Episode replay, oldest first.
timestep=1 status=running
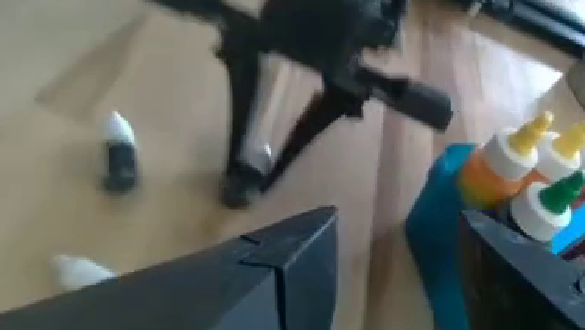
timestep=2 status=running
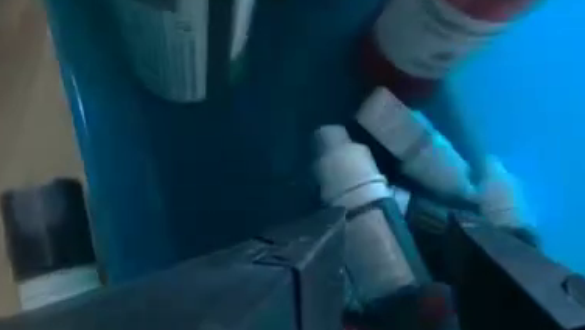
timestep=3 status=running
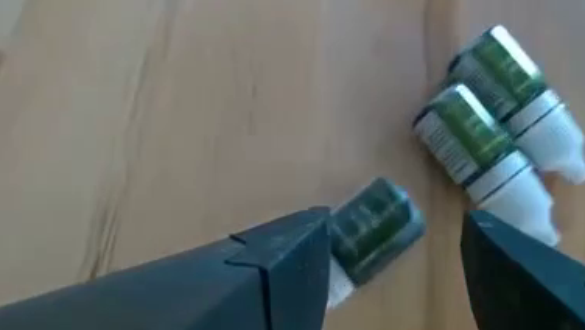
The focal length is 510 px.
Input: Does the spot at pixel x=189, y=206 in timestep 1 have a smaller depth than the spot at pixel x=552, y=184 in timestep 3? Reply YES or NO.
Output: NO.
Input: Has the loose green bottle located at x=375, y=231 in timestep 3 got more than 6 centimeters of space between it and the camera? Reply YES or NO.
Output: YES.
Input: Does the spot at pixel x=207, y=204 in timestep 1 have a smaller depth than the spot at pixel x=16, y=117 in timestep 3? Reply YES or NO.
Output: NO.
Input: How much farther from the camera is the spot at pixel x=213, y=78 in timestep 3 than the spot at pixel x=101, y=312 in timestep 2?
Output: 9.4 centimeters.
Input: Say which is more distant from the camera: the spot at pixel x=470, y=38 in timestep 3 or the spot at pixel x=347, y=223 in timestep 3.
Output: The spot at pixel x=470, y=38 in timestep 3.
